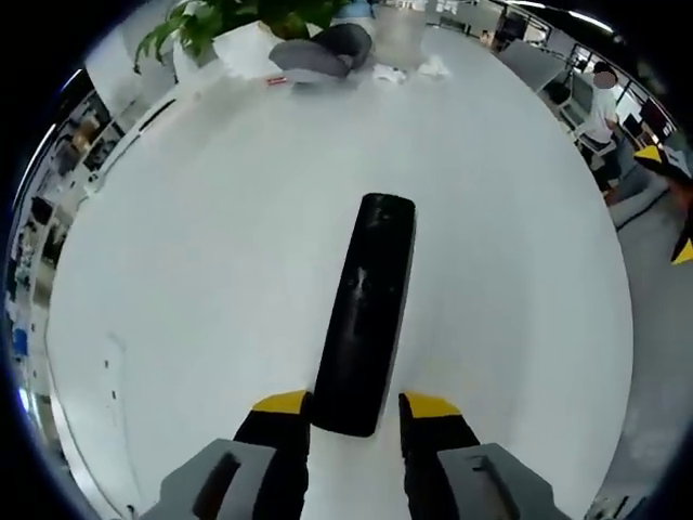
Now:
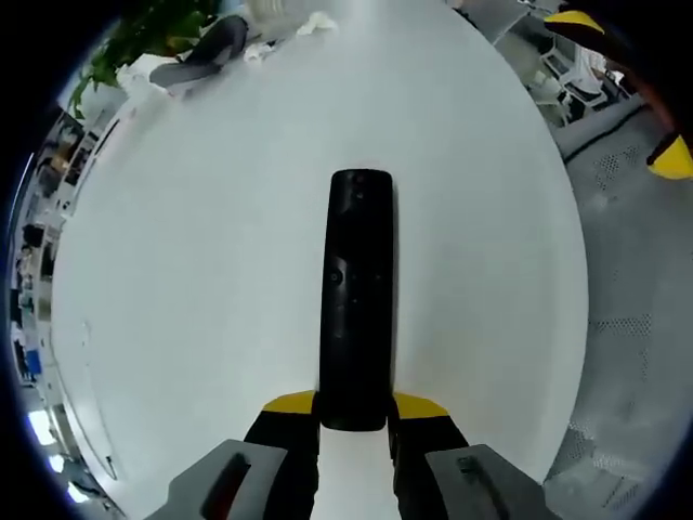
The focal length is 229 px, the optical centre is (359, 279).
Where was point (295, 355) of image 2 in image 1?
[527, 372]
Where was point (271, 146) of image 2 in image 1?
[476, 187]
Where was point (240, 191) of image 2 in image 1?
[464, 222]
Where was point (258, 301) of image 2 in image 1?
[503, 330]
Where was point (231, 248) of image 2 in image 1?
[471, 279]
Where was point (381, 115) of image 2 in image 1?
[538, 186]
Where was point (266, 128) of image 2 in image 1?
[461, 166]
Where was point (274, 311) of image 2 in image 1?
[515, 338]
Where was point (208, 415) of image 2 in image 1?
hidden
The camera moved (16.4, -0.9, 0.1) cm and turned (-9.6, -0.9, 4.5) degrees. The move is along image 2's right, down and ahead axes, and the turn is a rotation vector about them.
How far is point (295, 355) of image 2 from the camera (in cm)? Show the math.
Match in image 1: (527, 372)
Lens distortion: too large to triangulate
Depth by eye ≈ 12.6 cm
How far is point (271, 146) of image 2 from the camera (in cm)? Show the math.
Match in image 1: (476, 187)
Lens distortion: too large to triangulate
Depth by eye ≈ 14.8 cm
